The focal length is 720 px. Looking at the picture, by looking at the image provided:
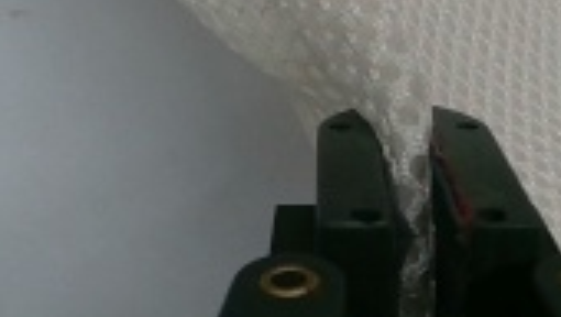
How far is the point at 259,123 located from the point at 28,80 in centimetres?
4.9

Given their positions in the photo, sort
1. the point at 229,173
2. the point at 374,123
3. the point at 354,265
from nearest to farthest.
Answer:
the point at 354,265, the point at 374,123, the point at 229,173

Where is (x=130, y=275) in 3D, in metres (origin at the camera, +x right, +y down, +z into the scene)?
(-0.027, 0.021, 0.134)

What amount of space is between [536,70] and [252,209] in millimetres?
82

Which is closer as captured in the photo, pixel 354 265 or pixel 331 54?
pixel 354 265

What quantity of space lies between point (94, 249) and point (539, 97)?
108mm

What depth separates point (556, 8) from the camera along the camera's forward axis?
0.182 m

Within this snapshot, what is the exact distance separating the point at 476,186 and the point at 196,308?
6.5 cm

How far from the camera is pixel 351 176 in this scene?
89mm

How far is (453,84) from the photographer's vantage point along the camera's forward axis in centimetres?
16.6

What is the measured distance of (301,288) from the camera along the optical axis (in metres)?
0.073

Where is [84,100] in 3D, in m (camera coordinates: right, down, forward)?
(-0.040, -0.012, 0.151)

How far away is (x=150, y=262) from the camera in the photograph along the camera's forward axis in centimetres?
13.5

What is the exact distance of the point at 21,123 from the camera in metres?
0.148

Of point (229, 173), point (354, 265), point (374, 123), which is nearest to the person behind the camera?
point (354, 265)

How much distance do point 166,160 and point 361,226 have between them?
74mm

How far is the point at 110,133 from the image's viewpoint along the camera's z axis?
0.484ft

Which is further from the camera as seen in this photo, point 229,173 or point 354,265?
point 229,173

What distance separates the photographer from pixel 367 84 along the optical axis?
0.114 m

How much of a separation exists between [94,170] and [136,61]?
27 mm

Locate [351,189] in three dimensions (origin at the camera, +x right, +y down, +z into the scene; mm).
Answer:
(9, 4, 86)

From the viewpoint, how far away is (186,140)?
5.83 inches
